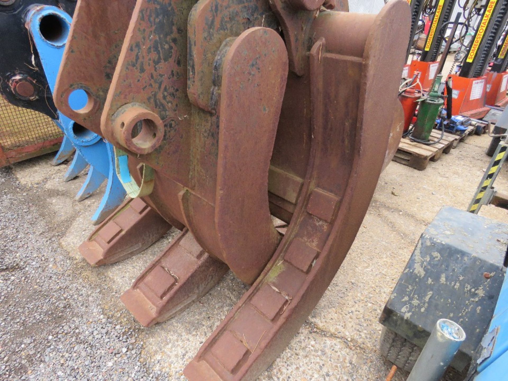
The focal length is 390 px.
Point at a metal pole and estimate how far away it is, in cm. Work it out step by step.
Location: (449, 42)
Edges: (438, 73), (459, 12)
Span in pixels = sqrt((459 - 438)^2 + (73 - 12)^2) = 65 px
Physical span ≈ 49.7 cm
Depth = focal length * physical span / span in pixels = 390 * 49.7 / 65 = 298.2 cm
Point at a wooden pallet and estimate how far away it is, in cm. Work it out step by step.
Location: (425, 151)
Edges: (393, 160), (462, 136)
Span in pixels = sqrt((462 - 393)^2 + (160 - 136)^2) = 73 px
Physical span ≈ 58.3 cm
Depth = focal length * physical span / span in pixels = 390 * 58.3 / 73 = 311.5 cm
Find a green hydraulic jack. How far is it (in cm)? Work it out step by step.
Location: (428, 113)
Edges: (418, 140), (441, 75)
Span in pixels = sqrt((441 - 418)^2 + (140 - 75)^2) = 69 px
Physical span ≈ 55.6 cm
Depth = focal length * physical span / span in pixels = 390 * 55.6 / 69 = 314.3 cm
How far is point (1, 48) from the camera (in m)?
1.891
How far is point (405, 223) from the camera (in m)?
2.449
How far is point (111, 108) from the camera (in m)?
1.169
